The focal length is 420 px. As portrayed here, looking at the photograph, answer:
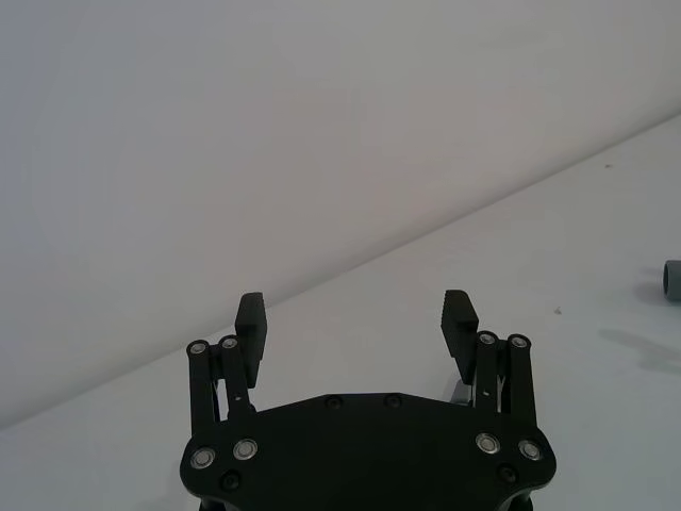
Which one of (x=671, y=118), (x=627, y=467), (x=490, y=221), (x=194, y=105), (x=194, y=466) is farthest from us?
(x=671, y=118)

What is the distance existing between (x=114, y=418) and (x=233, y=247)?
15.3cm

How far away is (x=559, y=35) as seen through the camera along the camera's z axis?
45.5 cm

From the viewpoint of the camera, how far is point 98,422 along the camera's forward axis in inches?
10.64

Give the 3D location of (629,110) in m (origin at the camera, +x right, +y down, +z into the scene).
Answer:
(0.405, -0.205, 0.579)

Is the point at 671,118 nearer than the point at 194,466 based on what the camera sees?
No

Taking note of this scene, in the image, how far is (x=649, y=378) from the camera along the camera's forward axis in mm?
253

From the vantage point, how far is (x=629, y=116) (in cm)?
58.3

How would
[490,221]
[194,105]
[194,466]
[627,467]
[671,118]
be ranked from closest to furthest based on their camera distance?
[194,466] < [627,467] < [194,105] < [490,221] < [671,118]

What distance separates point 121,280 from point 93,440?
11.2 cm

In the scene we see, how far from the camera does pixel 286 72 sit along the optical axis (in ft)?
1.058

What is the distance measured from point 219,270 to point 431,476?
297mm

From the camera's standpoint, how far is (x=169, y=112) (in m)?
0.287

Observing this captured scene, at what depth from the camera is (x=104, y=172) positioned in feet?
0.916

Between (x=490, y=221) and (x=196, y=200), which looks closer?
(x=196, y=200)

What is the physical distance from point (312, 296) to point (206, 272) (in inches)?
3.58

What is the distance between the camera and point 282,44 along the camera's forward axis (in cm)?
31.3

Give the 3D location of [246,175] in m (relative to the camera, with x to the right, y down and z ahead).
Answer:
(-0.075, -0.066, 0.337)

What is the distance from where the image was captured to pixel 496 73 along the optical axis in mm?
440

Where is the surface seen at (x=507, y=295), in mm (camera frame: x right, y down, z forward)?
(135, 31, 336)

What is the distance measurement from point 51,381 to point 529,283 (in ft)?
1.277

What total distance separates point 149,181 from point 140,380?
14.3 centimetres

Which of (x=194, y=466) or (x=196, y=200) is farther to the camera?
(x=196, y=200)
